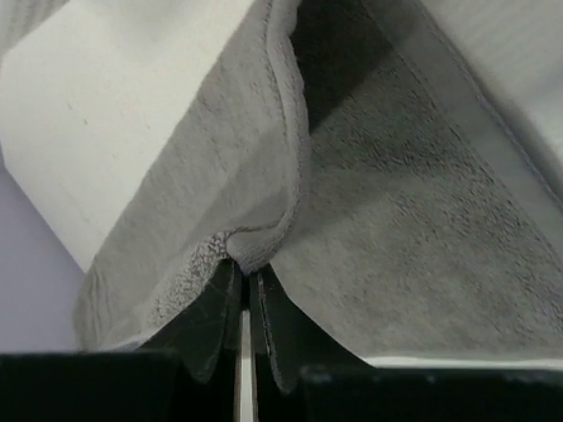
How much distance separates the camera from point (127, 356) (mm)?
It's about 34 mm away.
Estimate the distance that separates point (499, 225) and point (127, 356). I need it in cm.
roughly 18.7 cm
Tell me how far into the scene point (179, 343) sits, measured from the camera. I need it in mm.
About 79 mm from the camera.
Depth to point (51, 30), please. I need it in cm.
Its depth is about 41.1 cm.
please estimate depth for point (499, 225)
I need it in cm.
19.5 cm or so.
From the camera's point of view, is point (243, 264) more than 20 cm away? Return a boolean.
False
